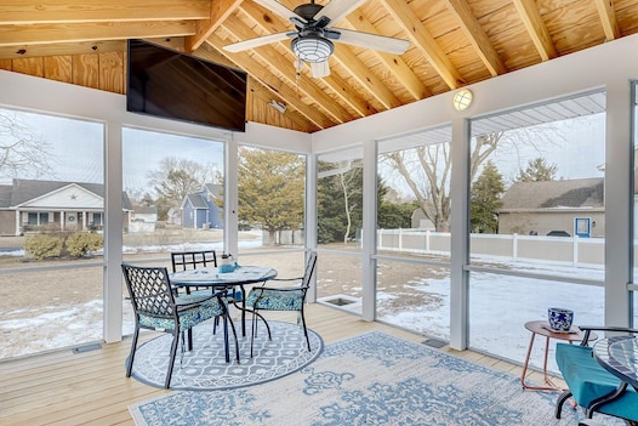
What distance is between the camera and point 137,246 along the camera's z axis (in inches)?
171

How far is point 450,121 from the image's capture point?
3854 mm

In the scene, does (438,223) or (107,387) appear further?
(438,223)

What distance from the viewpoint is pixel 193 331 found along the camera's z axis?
14.4 feet

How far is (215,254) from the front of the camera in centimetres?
462

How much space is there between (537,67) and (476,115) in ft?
2.22

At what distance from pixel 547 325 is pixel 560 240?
825mm

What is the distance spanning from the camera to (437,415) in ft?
8.02

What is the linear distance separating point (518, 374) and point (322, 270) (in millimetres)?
3302

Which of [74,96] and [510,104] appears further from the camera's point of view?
[74,96]

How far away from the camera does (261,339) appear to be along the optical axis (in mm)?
4044

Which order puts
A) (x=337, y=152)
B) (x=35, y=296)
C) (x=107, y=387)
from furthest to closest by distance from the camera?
(x=337, y=152)
(x=35, y=296)
(x=107, y=387)

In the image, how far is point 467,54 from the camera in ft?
11.4

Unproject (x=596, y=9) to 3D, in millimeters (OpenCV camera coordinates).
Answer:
(2138, -1568, 2631)

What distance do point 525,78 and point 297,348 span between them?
3440 mm

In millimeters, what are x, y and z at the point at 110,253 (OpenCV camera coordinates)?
(-2266, 444, 4138)

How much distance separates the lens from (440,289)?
4042mm

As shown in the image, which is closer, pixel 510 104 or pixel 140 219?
pixel 510 104

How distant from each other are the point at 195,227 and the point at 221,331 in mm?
1359

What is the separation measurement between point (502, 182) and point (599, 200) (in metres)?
0.88

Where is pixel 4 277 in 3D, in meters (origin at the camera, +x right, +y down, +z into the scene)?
(-3.02, 0.63, 3.72)

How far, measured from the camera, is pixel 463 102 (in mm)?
3652

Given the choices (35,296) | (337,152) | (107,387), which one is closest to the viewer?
(107,387)
